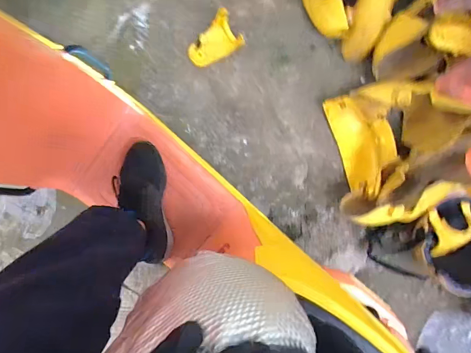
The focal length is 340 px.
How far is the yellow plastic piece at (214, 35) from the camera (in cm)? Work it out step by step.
Edge pixels: (188, 58), (230, 26)
True span: about 15.8 cm
Span in the image = sqrt((230 - 188)^2 + (58 - 26)^2) = 53 px
Distance from the camera = focal length * true span / span in the image = 340 * 15.8 / 53 = 101.4 cm
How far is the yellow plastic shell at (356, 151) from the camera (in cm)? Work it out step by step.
Edge pixels: (342, 95), (376, 195)
True span: about 31.7 cm
Span in the image = sqrt((376 - 342)^2 + (195 - 95)^2) = 106 px
Distance from the camera = focal length * true span / span in the image = 340 * 31.7 / 106 = 101.7 cm
